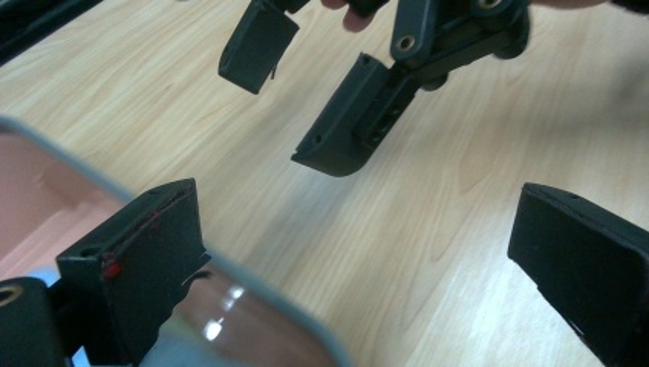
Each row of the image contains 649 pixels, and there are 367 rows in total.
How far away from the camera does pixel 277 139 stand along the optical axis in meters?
0.279

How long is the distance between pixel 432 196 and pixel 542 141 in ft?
0.350

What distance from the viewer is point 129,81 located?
0.329 m

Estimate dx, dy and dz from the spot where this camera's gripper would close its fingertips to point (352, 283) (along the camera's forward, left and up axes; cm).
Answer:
(10.0, -0.9, -5.7)

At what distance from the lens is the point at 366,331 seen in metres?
0.198

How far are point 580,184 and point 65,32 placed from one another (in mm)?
537

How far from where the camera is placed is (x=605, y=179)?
243mm

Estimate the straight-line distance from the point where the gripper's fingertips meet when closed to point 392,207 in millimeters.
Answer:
133

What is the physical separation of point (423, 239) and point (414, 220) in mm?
15

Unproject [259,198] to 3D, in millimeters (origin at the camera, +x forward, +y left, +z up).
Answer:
(250, 49, -11)

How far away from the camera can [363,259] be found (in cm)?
22.2

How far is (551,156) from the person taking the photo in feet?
0.840

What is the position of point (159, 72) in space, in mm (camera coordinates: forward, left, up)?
(334, 166, 113)

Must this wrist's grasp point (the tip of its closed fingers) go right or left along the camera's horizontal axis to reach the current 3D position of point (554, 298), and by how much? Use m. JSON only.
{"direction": "right", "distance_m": 0.045}

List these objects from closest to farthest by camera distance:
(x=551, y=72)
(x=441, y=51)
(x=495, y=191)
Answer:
(x=441, y=51)
(x=495, y=191)
(x=551, y=72)

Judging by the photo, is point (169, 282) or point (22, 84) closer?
point (169, 282)

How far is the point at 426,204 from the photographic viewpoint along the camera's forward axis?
0.240m

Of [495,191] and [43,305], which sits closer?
[43,305]

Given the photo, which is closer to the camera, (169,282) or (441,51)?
(169,282)

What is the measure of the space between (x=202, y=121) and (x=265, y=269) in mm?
151

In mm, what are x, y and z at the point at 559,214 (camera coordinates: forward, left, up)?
(76, -54, -7)

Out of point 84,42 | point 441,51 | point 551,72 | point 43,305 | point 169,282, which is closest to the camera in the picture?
point 43,305

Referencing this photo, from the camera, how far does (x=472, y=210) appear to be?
0.236 m

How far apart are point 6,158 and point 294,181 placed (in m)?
0.183

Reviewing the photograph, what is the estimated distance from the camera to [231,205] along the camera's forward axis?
0.248m

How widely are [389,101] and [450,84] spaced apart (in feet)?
0.748

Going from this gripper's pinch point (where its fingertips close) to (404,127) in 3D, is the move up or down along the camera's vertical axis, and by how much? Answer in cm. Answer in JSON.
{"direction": "up", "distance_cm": 5.5}
